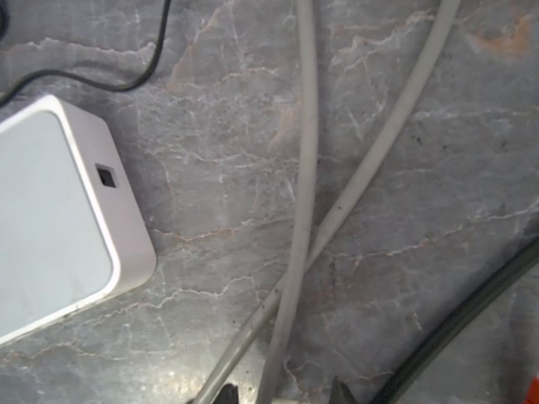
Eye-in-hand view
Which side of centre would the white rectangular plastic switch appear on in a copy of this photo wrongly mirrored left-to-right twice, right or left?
Left
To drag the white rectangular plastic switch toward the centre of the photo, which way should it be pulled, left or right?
Right
